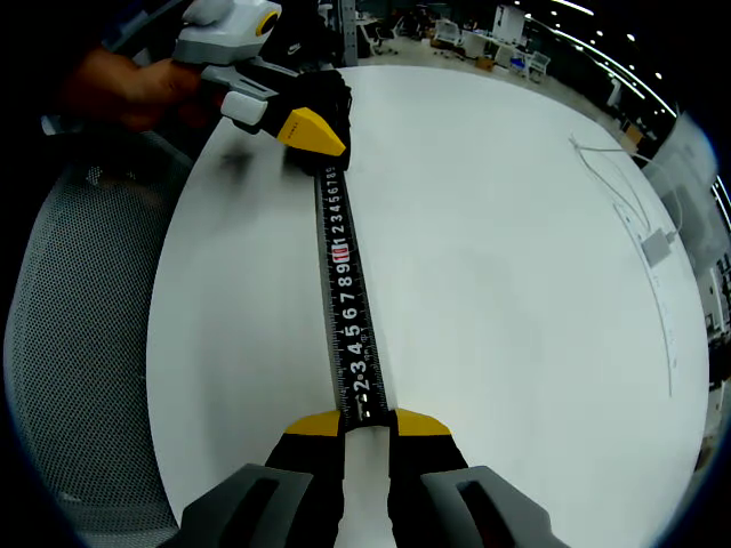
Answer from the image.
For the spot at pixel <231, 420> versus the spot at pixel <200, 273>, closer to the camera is the spot at pixel <231, 420>.
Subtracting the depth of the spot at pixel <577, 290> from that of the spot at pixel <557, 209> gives 2.9 centimeters.
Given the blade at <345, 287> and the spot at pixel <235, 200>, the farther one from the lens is the spot at pixel <235, 200>.
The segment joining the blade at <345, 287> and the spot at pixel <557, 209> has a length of 21.7 centimeters.
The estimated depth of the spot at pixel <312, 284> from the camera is 15.4 centimeters.
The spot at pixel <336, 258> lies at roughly 14.2 centimeters from the camera.
